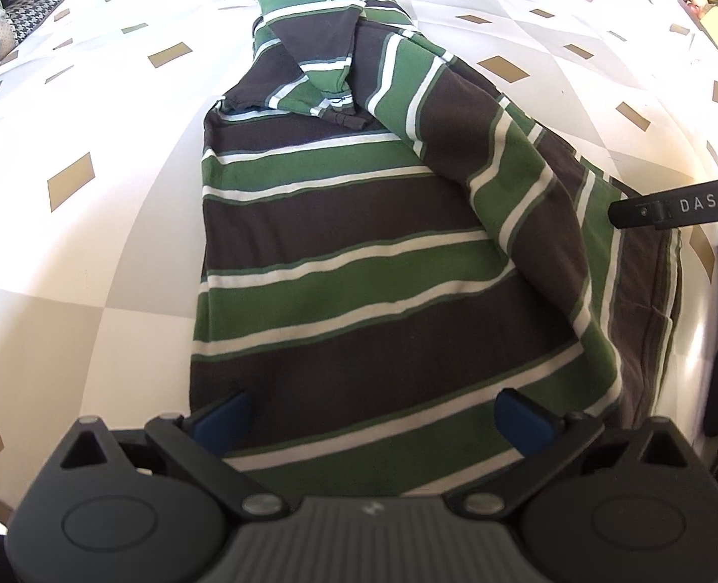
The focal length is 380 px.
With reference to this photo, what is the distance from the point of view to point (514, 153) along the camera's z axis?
0.553 feet

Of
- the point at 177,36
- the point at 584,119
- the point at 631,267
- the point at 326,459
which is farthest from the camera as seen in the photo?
the point at 177,36

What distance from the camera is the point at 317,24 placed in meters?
0.209

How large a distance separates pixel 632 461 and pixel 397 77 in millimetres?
223

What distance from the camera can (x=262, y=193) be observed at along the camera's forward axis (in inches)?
7.75

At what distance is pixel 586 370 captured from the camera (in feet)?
0.516

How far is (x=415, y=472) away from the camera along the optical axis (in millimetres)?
141

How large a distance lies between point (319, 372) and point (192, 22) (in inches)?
18.16

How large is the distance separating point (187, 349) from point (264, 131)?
5.61 inches

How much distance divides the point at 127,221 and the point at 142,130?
0.096 m

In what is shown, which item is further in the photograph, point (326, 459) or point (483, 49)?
point (483, 49)

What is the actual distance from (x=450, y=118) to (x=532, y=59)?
10.95 inches

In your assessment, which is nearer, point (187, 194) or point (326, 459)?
point (326, 459)

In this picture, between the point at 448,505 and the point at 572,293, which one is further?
the point at 572,293

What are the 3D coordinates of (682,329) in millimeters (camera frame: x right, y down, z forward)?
(220, 24, 184)

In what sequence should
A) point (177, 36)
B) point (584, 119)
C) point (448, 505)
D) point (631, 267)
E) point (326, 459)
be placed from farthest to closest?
point (177, 36) → point (584, 119) → point (631, 267) → point (326, 459) → point (448, 505)

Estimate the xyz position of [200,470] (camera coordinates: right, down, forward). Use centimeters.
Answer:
(-3.4, 3.8, 6.8)

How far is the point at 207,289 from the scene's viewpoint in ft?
0.558

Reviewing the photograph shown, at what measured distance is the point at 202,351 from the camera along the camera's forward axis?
0.158m

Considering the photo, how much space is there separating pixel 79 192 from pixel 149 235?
87mm

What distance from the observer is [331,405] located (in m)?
0.153

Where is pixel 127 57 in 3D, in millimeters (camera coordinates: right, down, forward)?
(-260, -264, 298)

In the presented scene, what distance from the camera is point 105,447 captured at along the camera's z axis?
0.069 metres
